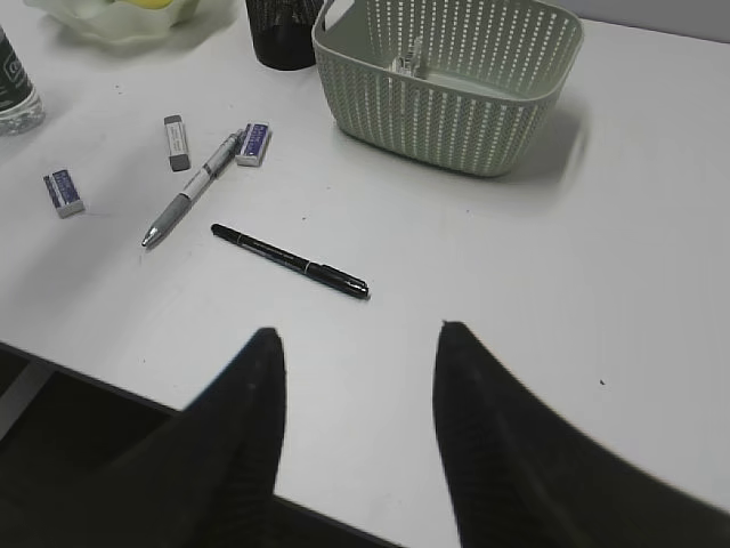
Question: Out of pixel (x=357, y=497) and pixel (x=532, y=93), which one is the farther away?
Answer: pixel (x=532, y=93)

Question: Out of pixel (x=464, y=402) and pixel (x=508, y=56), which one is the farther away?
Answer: pixel (x=508, y=56)

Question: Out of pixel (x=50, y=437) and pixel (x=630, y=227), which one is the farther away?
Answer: pixel (x=50, y=437)

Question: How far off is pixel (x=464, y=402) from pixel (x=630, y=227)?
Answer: around 38.4 cm

